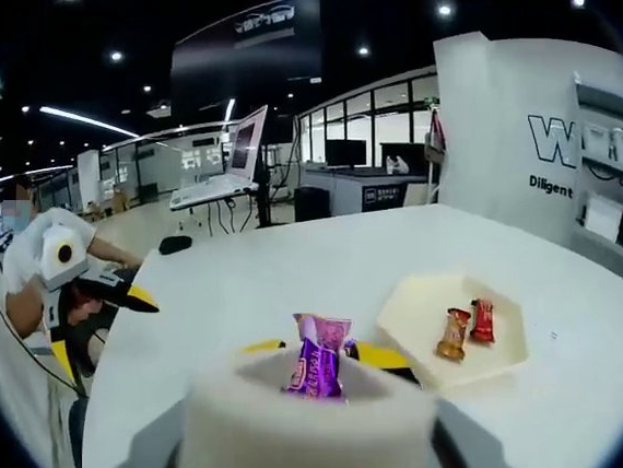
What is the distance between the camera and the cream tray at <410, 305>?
0.9 ft.

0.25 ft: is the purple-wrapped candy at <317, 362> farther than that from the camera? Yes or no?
Yes.

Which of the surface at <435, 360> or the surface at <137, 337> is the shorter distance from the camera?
The surface at <435, 360>.

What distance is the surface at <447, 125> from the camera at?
6.7 ft.

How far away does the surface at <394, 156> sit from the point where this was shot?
7.4 ft.

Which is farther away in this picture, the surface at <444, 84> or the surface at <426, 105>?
The surface at <426, 105>.

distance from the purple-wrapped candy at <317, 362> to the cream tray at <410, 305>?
0.7 ft.

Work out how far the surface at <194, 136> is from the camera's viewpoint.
14.9 ft.

